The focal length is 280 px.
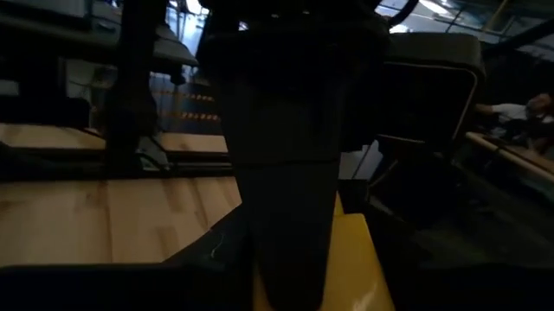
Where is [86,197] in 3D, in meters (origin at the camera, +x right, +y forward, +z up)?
(-0.316, 0.457, -0.066)

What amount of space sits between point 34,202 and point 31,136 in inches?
7.09

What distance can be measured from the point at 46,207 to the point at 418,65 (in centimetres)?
51.6

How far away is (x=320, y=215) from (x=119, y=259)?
413mm

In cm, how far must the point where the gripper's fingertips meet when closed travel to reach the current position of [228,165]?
55.4

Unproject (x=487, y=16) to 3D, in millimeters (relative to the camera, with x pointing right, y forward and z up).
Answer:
(2192, 2936, 1483)

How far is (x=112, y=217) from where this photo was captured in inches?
17.35

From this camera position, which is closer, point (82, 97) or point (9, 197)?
point (9, 197)

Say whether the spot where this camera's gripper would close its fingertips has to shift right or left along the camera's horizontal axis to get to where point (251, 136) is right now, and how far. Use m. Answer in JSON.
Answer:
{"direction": "left", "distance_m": 0.017}

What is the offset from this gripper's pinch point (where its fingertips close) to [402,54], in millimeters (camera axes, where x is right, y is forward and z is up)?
(52, 34, 71)

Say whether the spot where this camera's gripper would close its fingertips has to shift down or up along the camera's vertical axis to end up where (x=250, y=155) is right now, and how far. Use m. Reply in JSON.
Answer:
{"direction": "up", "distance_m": 0.019}

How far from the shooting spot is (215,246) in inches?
2.57

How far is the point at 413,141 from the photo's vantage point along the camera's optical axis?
15.7 centimetres

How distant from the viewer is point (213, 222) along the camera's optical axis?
503 millimetres

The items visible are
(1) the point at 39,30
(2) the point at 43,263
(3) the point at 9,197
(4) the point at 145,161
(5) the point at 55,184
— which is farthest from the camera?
(1) the point at 39,30

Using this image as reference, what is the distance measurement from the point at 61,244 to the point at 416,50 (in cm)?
46.8

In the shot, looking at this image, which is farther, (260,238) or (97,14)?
(97,14)

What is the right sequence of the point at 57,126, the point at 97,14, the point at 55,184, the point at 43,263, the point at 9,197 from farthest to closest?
1. the point at 97,14
2. the point at 57,126
3. the point at 55,184
4. the point at 9,197
5. the point at 43,263

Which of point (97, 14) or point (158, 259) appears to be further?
point (97, 14)

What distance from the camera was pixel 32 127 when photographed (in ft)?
1.799

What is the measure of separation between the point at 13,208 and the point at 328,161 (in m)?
0.518

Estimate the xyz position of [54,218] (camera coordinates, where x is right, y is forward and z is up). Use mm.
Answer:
(-328, 405, -90)

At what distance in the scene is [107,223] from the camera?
42.9 centimetres

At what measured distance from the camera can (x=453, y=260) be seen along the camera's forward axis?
0.195 feet

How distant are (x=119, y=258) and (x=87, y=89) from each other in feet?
1.809

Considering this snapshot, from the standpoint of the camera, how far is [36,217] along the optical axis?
0.399 meters

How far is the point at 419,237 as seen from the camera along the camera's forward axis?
72mm
